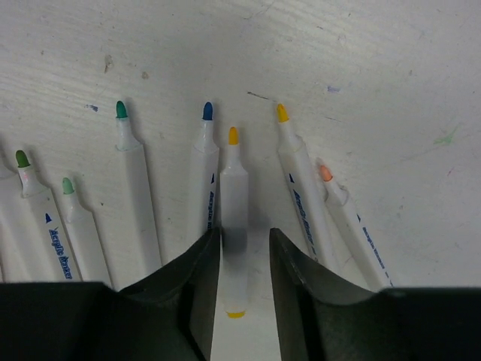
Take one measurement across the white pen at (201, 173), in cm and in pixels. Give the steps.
Real size ≈ 1.3 cm
Edge pixels: (189, 173), (217, 174)
Apparent size = sqrt((217 - 189)^2 + (174 - 173)^2) = 28 px
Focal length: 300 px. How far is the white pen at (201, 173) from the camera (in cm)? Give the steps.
Depth = focal length * real size / apparent size = 300 * 1.3 / 28 = 13.9 cm
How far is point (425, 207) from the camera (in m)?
0.156
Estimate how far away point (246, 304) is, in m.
0.180
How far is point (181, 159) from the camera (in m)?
0.140
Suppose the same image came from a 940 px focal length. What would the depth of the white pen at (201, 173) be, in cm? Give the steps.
Depth = focal length * real size / apparent size = 940 * 1.3 / 28 = 43.6 cm
